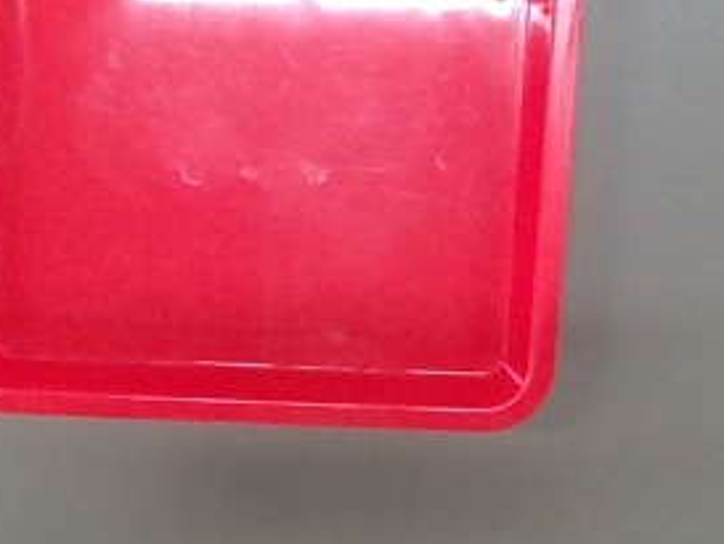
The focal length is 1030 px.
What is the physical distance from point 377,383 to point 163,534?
6.15 inches

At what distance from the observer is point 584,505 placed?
0.58 metres

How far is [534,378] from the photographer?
540 millimetres

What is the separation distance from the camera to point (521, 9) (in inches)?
21.19

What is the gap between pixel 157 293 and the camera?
56.5cm

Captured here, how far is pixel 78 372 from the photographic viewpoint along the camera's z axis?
0.56 meters

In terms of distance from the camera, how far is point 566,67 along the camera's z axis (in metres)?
0.51

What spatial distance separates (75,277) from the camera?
22.22 inches

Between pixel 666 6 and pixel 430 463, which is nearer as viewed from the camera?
pixel 666 6

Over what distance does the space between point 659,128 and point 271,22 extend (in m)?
0.21

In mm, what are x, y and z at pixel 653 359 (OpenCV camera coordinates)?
(162, 49, 569)

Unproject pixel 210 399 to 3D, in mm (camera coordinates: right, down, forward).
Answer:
(-80, 68, 544)

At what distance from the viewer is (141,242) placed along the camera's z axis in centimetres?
56.1

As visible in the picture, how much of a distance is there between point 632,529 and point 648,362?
0.326 ft

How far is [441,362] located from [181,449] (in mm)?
155

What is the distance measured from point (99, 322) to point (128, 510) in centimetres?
11.1

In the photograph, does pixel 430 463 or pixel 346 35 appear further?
pixel 430 463

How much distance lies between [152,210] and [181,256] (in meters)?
0.03

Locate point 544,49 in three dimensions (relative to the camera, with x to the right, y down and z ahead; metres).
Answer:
(0.092, -0.112, 0.522)

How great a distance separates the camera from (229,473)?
1.912 feet
